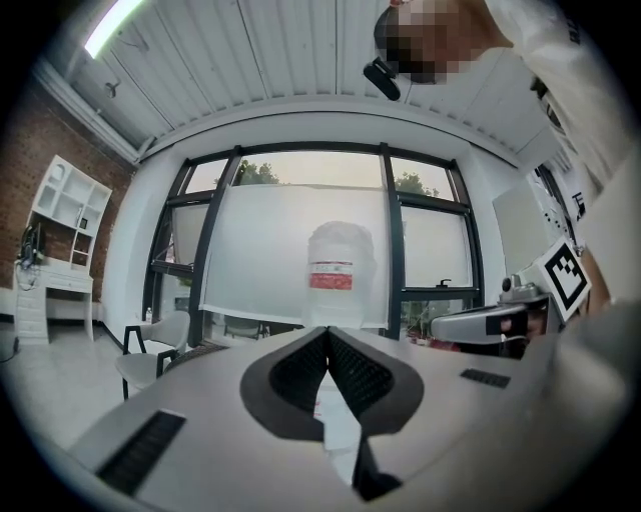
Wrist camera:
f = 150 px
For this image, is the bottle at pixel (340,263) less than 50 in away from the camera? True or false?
true

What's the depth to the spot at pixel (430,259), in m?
1.121

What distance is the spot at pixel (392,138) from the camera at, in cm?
128.7

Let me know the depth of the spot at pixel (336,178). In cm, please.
137.8

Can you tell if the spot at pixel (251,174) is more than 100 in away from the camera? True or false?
false

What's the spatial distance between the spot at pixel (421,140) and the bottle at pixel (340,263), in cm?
174.2

